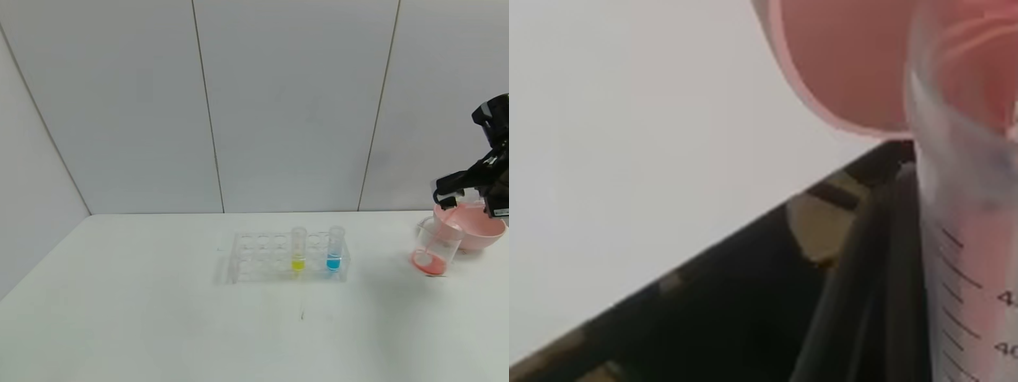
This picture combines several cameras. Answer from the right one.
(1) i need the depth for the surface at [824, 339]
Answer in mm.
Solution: 97 millimetres from the camera.
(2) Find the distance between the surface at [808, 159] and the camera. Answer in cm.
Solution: Around 37.2 centimetres.
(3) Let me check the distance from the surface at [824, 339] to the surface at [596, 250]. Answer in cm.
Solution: About 26.0 centimetres, straight-line.
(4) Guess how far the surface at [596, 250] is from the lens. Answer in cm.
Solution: It's about 34.8 centimetres away.
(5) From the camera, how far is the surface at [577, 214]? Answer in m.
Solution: Estimated at 0.328 metres.
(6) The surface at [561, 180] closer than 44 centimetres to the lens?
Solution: Yes
